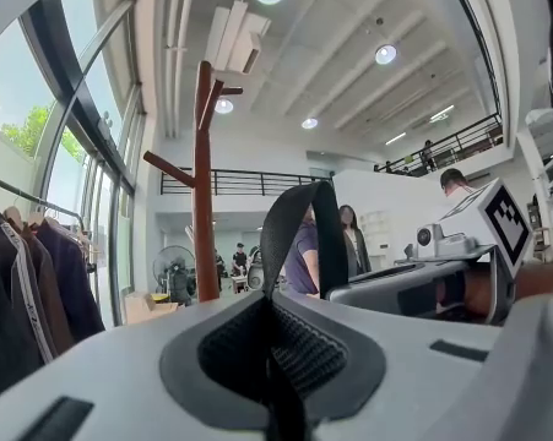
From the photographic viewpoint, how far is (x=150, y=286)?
302.5 centimetres

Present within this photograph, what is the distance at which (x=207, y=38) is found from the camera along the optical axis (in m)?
2.512

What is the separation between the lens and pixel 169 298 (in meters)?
2.922

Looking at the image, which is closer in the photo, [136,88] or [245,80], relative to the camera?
[136,88]

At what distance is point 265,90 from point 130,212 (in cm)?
471.8

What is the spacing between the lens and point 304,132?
246.71 inches

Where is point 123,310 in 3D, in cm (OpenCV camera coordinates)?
(-212.7, 134.1, 202.0)

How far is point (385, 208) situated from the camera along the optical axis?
16.595ft

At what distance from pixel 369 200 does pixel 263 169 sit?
11.202 ft

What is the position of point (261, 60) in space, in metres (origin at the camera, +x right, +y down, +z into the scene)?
(-0.298, -3.948, 3.611)

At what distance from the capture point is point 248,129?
5.364 meters

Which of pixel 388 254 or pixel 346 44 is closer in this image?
pixel 346 44

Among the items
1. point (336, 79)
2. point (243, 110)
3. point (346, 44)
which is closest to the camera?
point (346, 44)

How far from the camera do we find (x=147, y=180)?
3167 millimetres

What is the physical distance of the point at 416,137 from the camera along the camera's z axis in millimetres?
6287

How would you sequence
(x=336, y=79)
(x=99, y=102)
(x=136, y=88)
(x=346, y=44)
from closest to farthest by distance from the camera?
(x=99, y=102)
(x=136, y=88)
(x=346, y=44)
(x=336, y=79)

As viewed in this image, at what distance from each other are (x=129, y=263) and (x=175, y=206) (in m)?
1.933

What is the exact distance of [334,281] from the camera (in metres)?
0.146

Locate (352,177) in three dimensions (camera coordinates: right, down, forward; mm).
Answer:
(2589, -1439, 5967)

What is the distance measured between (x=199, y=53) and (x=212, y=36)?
64.9 cm

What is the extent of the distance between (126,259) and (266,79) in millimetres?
5404

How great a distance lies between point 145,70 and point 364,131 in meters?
7.630
